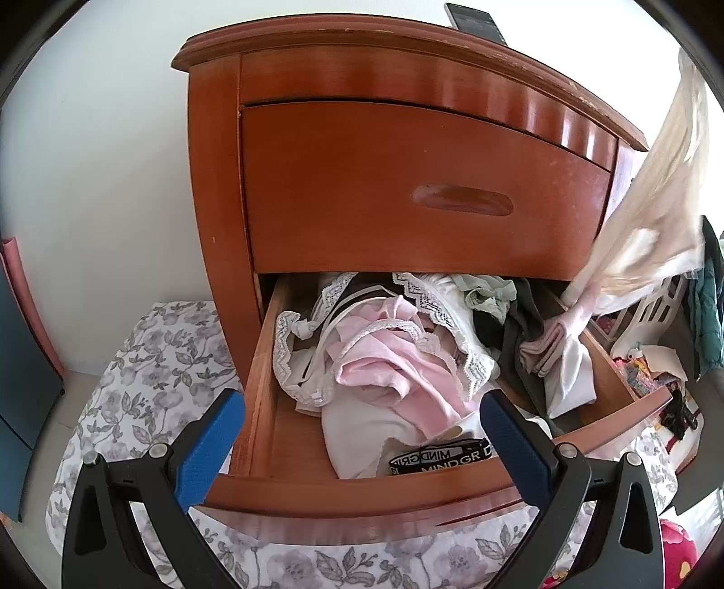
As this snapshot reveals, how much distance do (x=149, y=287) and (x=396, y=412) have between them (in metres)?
0.806

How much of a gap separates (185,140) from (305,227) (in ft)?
1.704

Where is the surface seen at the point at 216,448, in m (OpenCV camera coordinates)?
(-0.052, 0.049, 0.081)

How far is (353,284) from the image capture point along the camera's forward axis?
27.1 centimetres

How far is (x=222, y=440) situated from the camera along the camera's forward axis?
3.40 inches

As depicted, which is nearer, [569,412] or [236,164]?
[236,164]

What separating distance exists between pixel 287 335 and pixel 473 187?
21.3 centimetres

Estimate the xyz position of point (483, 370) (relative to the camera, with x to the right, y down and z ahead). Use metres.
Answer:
(0.094, 0.046, 0.195)

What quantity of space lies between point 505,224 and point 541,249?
0.061 m

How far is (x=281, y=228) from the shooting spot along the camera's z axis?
22.3 cm

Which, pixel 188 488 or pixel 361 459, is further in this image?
pixel 361 459

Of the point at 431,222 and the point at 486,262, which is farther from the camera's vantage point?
the point at 486,262

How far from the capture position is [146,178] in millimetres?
475

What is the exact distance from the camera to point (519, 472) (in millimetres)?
69

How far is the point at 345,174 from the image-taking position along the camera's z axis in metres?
0.201

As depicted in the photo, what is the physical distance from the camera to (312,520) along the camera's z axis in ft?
0.321

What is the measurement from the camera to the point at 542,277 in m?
0.270

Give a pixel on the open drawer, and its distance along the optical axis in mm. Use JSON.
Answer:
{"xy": [362, 492], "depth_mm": 105}
